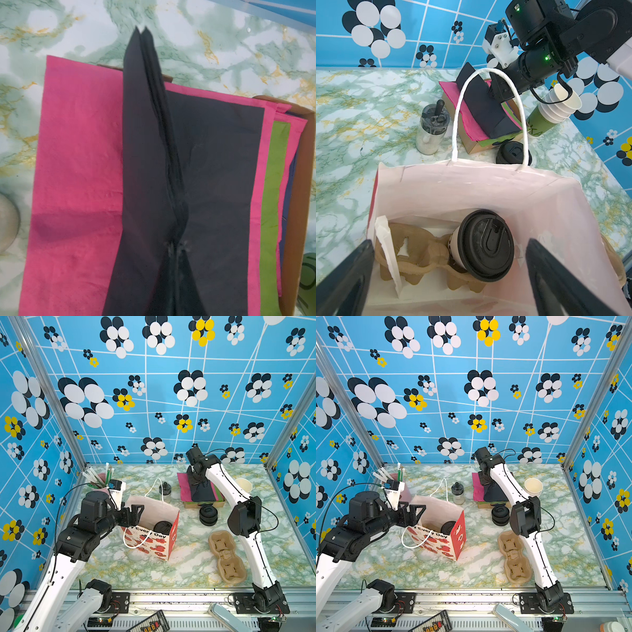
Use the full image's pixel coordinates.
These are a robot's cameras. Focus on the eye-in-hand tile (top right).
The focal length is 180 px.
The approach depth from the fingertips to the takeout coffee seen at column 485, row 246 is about 0.100 m.
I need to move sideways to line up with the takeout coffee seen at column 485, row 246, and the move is 0.053 m to the right.
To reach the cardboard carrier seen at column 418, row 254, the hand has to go left.
